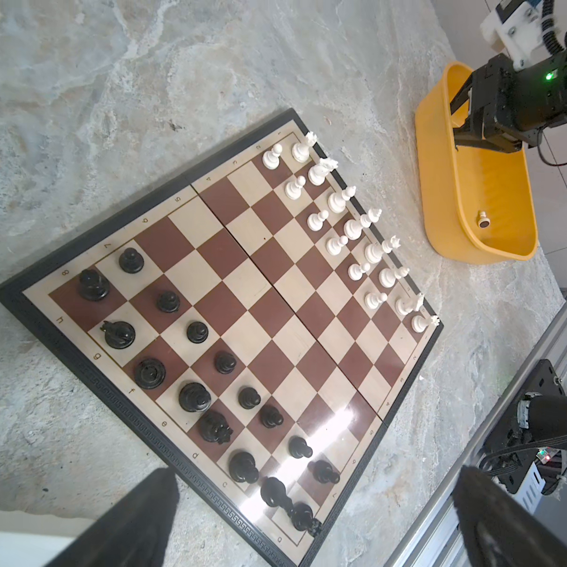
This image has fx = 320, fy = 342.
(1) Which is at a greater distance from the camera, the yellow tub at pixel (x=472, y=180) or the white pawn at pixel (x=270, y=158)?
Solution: The yellow tub
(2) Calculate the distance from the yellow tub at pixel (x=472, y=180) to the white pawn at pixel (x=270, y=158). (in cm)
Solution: Around 35.5 centimeters
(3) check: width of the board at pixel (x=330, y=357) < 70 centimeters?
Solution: Yes
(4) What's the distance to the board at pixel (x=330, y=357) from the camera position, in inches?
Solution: Around 11.9 inches
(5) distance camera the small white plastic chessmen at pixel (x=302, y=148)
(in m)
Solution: Around 0.314 meters
